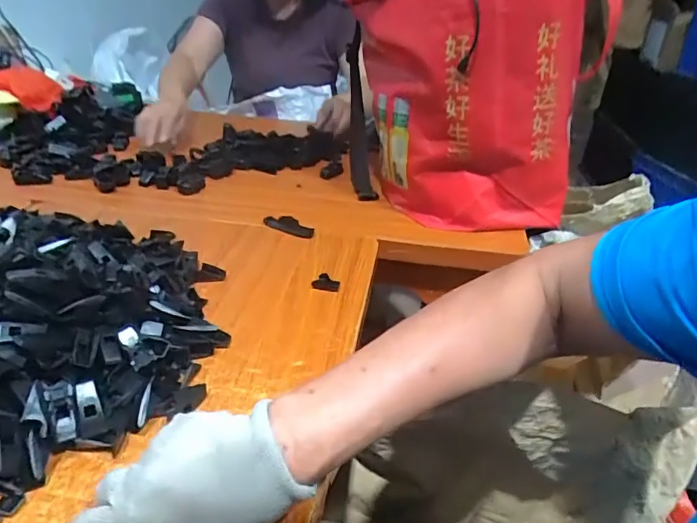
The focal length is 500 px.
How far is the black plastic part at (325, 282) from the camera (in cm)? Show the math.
Opposite edges: (311, 281), (339, 286)
Actual size ≈ 3.2 cm
Apparent size = sqrt((339 - 311)^2 + (286 - 281)^2) = 28 px
Depth = focal length * actual size / apparent size = 500 * 3.2 / 28 = 57.1 cm
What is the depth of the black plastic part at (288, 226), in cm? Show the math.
Opposite edges: (264, 218), (314, 235)
Actual size ≈ 7.0 cm
Apparent size = sqrt((314 - 264)^2 + (235 - 218)^2) = 53 px
Depth = focal length * actual size / apparent size = 500 * 7.0 / 53 = 66.0 cm
